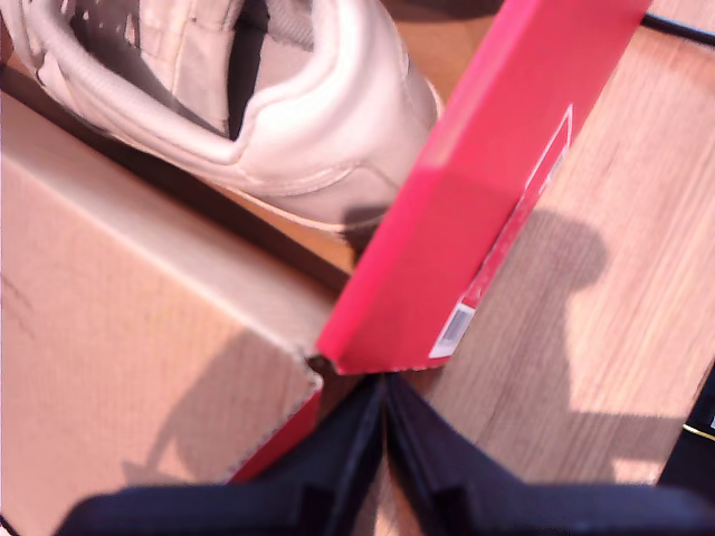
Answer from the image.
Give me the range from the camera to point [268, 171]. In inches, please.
5.4 in

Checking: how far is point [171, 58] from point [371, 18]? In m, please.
0.100 m

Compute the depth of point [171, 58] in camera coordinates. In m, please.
0.189 m

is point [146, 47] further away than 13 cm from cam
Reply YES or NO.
YES

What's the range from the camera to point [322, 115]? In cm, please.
12.5 cm

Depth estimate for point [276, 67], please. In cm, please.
20.7 cm

